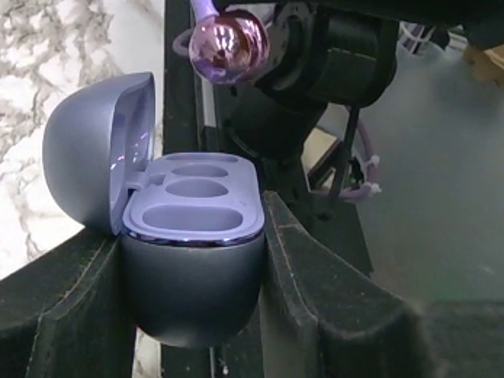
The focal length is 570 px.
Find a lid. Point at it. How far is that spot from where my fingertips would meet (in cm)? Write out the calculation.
Where the fingertips would meet: at (198, 206), depth ≈ 14.9 cm
Lid: at (98, 143), depth ≈ 9.6 cm
Forward = object depth − fingertip depth = 9.6 − 14.9 = -5.3 cm
Right of the fingertips ≈ -1.5 cm
Down from the fingertips ≈ -1.7 cm
Distance = √(forward² + right² + down²) = √((-5.3)² + (-1.5)² + (-1.7)²) = 5.8 cm
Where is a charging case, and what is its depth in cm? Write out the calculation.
Position in the image: (185, 214)
Edge pixels: (89, 86), (246, 322)
Span in the image = √((246 − 89)² + (322 − 86)²) = 283 px
Physical span ≈ 5.3 cm
Depth = focal length × physical span / span in the image = 570 × 5.3 / 283 = 10.7 cm
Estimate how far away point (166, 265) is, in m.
0.097
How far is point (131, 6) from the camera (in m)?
0.557
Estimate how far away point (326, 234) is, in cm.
42.5
